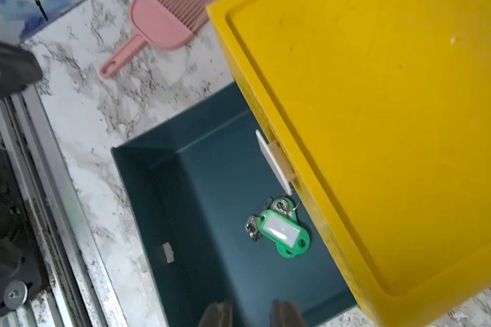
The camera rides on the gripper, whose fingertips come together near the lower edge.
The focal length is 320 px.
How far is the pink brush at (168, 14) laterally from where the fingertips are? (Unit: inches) left by 4.4 in
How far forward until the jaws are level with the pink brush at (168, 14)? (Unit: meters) roughly 0.433 m
